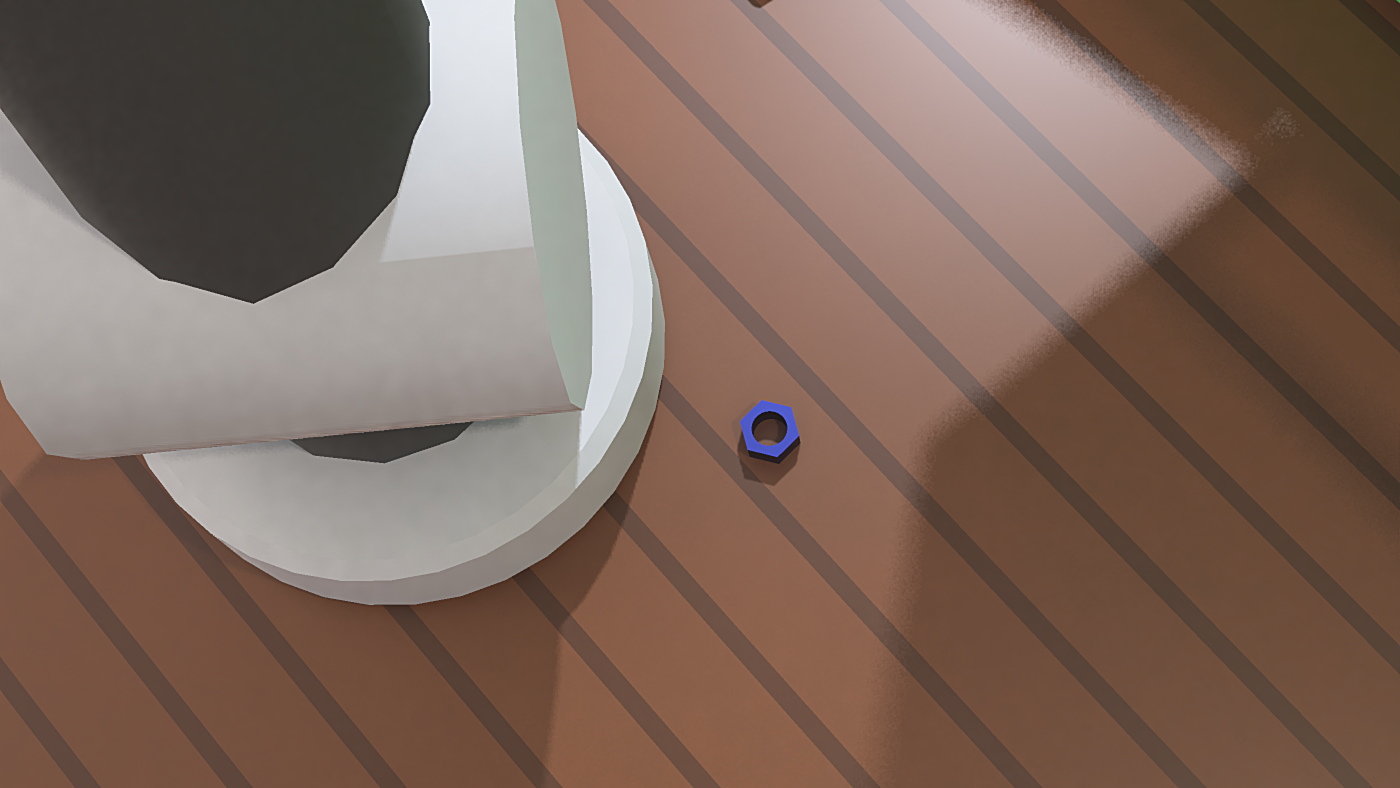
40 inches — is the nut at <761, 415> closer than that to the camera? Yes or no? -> Yes
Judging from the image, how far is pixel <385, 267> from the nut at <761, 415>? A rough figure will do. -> ~6 inches
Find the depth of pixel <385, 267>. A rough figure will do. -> ~17 inches
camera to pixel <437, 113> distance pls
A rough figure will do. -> ~17 inches
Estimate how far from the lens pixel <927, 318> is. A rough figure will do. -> ~22 inches
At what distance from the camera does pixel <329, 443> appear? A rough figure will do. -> ~21 inches
